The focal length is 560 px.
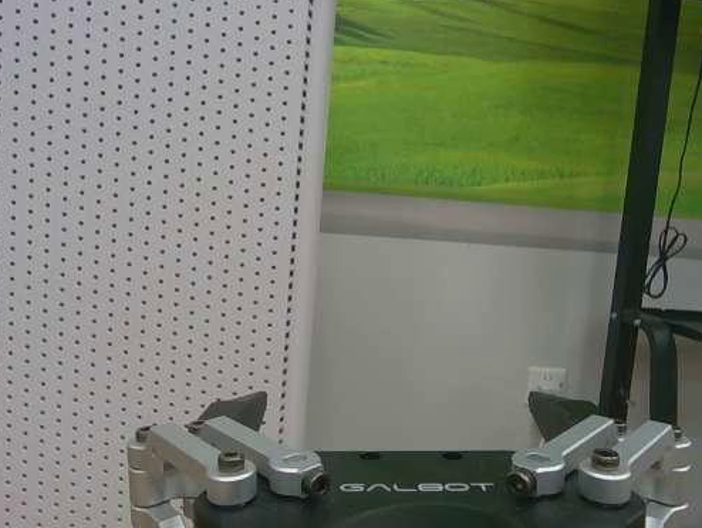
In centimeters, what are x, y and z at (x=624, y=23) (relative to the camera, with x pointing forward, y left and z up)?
(113.2, -56.3, 49.5)

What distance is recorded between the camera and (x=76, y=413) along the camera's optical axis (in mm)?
614

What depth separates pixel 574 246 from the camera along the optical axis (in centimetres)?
117.0

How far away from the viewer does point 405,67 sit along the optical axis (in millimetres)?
1117

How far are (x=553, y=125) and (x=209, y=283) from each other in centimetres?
83.8

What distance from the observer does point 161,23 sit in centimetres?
58.5

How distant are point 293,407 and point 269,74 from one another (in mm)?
368

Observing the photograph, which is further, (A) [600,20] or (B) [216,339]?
(A) [600,20]

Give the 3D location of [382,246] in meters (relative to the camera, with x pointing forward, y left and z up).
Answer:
(1.149, -0.066, 0.034)

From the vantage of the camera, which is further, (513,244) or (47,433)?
(513,244)

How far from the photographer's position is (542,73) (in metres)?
1.13

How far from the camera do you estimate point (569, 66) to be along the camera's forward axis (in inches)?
44.63

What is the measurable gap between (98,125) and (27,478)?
1.283 ft

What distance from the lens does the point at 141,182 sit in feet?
1.96

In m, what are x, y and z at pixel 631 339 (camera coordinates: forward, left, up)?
(1.045, -0.537, -0.145)

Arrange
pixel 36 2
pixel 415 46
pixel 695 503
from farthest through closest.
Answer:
pixel 695 503
pixel 415 46
pixel 36 2

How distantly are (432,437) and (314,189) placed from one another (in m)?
0.76

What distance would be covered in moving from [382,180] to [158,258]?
61.7 cm

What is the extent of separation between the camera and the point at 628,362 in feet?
3.45

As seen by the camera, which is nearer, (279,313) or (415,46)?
(279,313)

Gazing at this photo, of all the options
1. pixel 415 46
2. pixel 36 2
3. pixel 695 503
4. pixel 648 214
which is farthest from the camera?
pixel 695 503

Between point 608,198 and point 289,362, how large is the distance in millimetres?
851

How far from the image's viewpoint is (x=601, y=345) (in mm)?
1195
